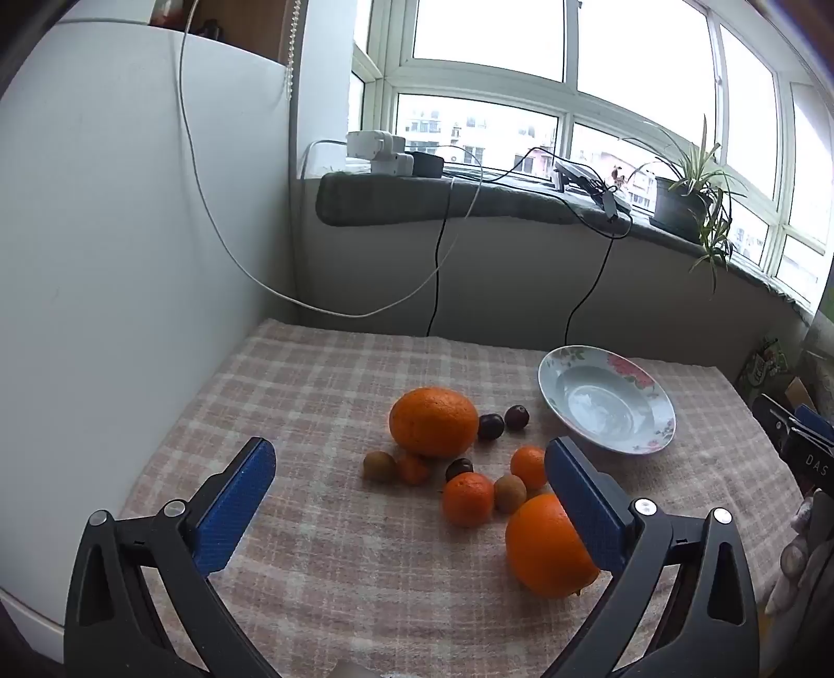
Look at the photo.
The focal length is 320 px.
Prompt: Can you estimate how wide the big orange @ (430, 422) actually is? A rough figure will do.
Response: 7 cm

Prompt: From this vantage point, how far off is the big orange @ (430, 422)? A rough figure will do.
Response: 23 cm

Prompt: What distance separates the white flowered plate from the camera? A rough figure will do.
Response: 34 cm

